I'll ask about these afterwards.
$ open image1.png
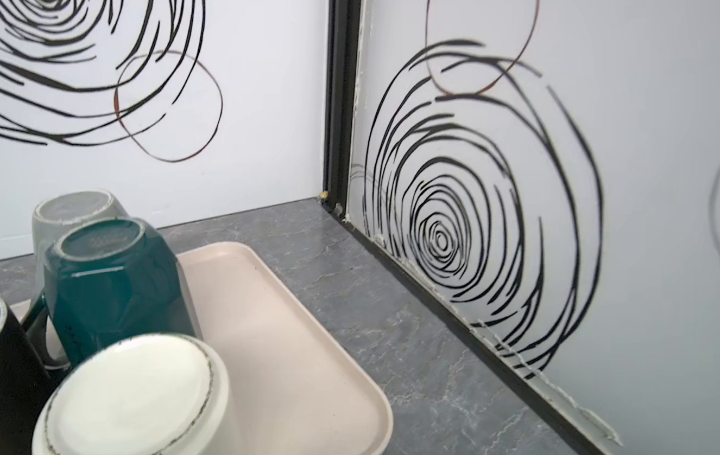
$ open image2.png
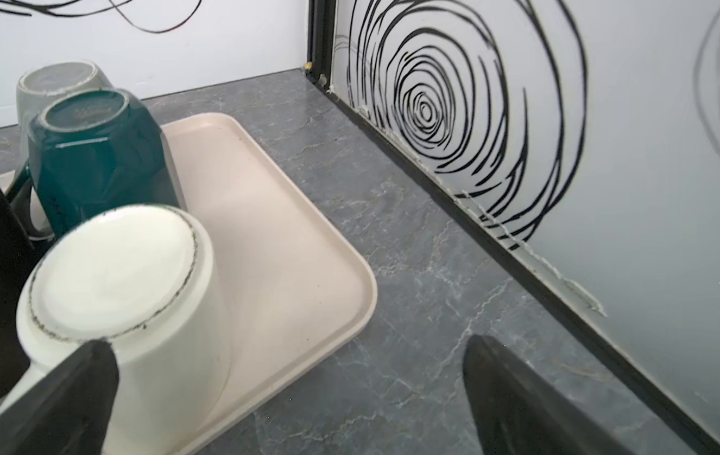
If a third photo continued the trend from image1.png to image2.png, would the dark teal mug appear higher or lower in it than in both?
higher
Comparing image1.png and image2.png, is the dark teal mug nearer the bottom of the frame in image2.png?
no
